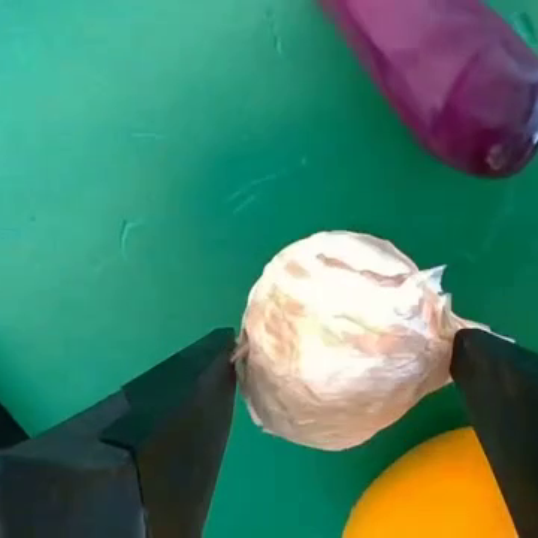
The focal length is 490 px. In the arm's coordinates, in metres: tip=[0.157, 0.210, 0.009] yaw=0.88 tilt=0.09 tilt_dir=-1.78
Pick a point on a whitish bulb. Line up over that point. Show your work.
Whitish bulb: pixel (350, 322)
Where the gripper would land: (347, 358)
Gap right in the picture ~ 0.000 m
Gap up in the picture ~ 0.012 m
Picture right, in the arm's axes = (cos(yaw), sin(yaw)) = (cos(0.88), sin(0.88)) = (0.637, 0.771)
Picture up, in the arm's axes = (-sin(yaw), cos(yaw)) = (-0.771, 0.637)
Move = gap right * picture right + gap up * picture up = 0.000 * (0.637, 0.771) + 0.012 * (-0.771, 0.637) = (-0.009, 0.008) m
New position = tip + move = (0.157, 0.210) + (-0.009, 0.008) = (0.148, 0.218) m
Distance to move = sqrt((-0.009)**2 + 0.008**2) = 0.012 m
Already lined up (within 0.02 m)? 0.012 < 0.02, so yes
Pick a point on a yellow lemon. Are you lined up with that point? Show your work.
Yellow lemon: pixel (434, 495)
Where the gripper would land: (347, 358)
Gap right in the picture ~ 0.019 m
Gap up in the picture ~ -0.027 m
Picture right, in the arm's axes = (cos(yaw), sin(yaw)) = (cos(0.88), sin(0.88)) = (0.637, 0.771)
Picture up, in the arm's axes = (-sin(yaw), cos(yaw)) = (-0.771, 0.637)
Move = gap right * picture right + gap up * picture up = 0.019 * (0.637, 0.771) + (-0.027) * (-0.771, 0.637) = (0.033, -0.003) m
New position = tip + move = (0.157, 0.210) + (0.033, -0.003) = (0.190, 0.207) m
Distance to move = sqrt(0.033**2 + (-0.003)**2) = 0.033 m
Lined up (within 0.02 m)? 0.033 >= 0.02, so no
